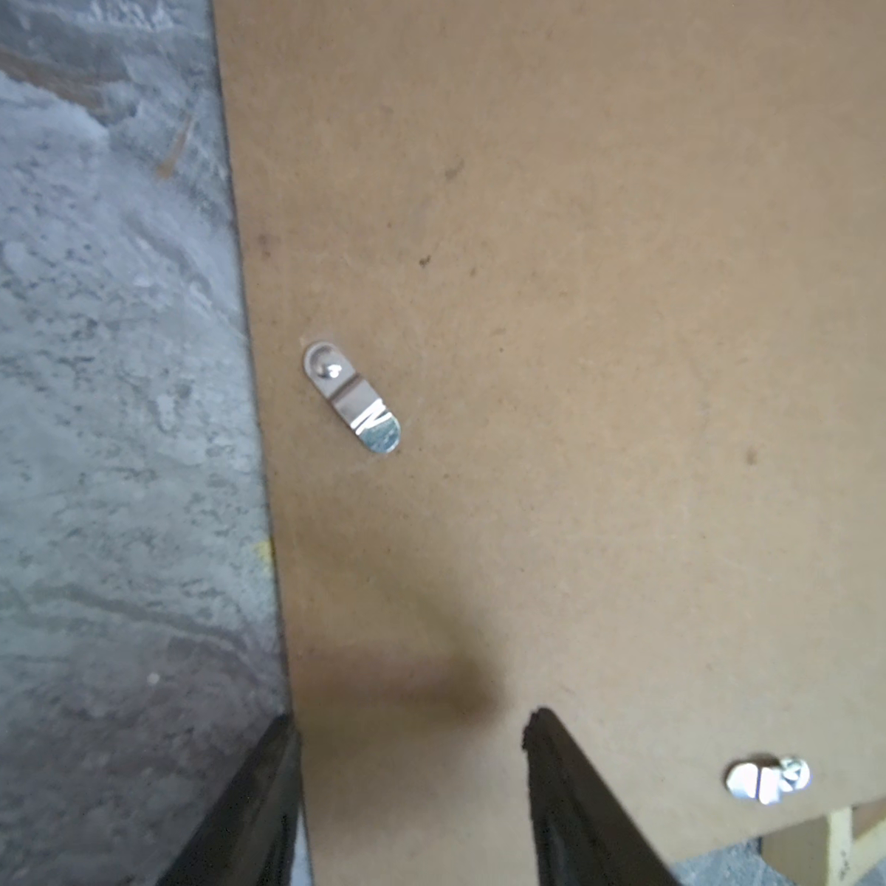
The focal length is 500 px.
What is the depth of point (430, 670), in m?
0.104
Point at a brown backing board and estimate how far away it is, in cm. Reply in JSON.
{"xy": [715, 266], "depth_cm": 10.9}
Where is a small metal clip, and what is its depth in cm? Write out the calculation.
Location: (351, 395)
Endpoints: (309, 346), (394, 447)
Size in pixels = sqrt((394 - 309)^2 + (447 - 346)^2) = 132 px
Physical size ≈ 2.4 cm
Distance from the camera = focal length * physical size / size in pixels = 500 * 2.4 / 132 = 9.1 cm
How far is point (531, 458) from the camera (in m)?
0.104
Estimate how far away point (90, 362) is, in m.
0.083
